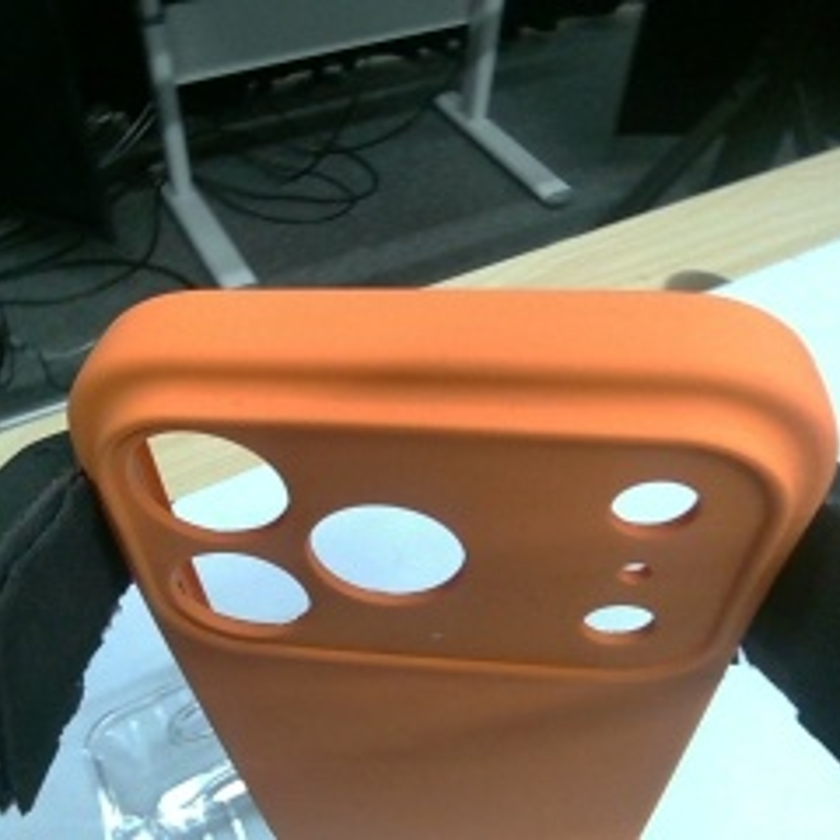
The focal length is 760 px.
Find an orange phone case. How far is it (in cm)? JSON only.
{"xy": [442, 708], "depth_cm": 9.6}
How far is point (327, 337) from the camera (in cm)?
6.8
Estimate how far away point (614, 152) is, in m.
1.809
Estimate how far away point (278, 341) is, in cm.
6.9
